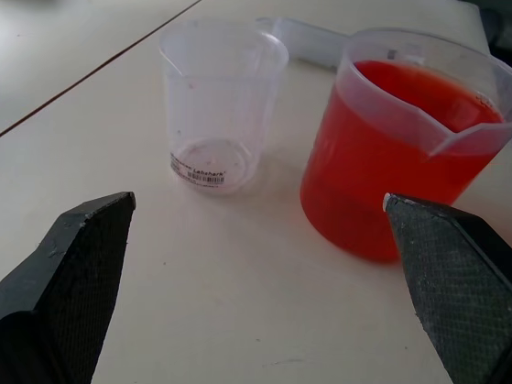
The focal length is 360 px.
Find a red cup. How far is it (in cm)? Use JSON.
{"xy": [399, 146], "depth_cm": 15.5}
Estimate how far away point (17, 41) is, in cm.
33.1
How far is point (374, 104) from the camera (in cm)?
15.5
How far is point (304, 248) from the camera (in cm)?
21.0
